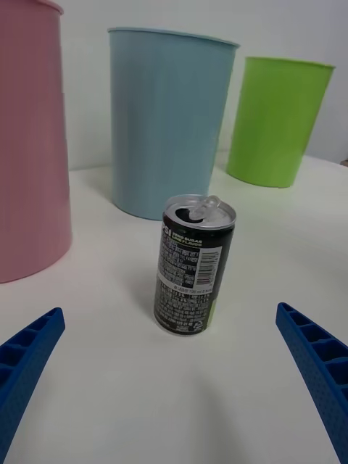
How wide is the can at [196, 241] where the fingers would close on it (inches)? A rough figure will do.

2 inches

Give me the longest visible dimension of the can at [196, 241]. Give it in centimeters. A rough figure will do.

11 centimeters

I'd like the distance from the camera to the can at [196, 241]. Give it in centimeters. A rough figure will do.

19 centimeters

